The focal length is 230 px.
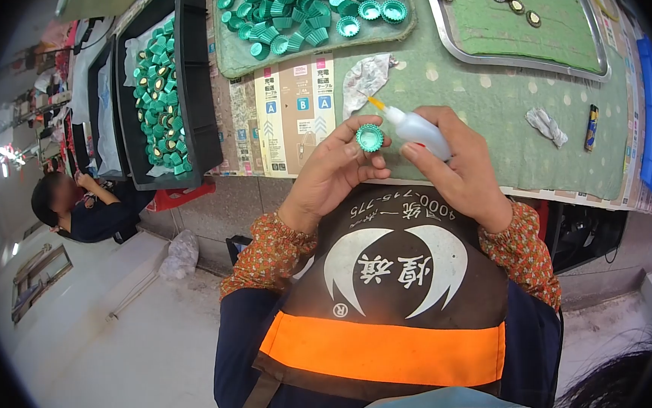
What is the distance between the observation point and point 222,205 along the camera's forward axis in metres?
1.586

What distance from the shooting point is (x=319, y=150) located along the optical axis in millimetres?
287

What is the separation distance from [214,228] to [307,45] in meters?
1.740

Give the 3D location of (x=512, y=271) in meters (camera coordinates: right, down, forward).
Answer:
(0.249, 0.092, 0.227)

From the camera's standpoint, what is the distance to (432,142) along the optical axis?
0.674 feet

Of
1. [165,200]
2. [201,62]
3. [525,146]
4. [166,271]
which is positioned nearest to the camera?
[525,146]

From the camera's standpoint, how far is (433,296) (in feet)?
0.657

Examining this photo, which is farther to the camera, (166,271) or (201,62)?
(166,271)

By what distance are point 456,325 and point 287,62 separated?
1.364 ft

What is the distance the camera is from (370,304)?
0.715 feet

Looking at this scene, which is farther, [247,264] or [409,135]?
[247,264]

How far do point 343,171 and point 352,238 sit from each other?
9.5 centimetres

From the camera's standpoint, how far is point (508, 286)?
0.184 m

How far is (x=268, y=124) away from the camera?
0.373 meters

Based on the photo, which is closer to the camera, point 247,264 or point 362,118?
point 362,118

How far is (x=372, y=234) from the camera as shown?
27.5cm

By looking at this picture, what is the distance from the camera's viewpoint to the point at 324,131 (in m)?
0.347

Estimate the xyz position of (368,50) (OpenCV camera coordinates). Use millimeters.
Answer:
(59, -217, 275)

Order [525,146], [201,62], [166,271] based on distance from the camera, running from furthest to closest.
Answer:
[166,271], [201,62], [525,146]

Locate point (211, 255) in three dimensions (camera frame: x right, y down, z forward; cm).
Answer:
(-101.5, 45.6, 184.4)

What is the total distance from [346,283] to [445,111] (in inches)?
7.83

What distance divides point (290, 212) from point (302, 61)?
0.759 feet

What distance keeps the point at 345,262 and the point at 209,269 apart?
79.65 inches
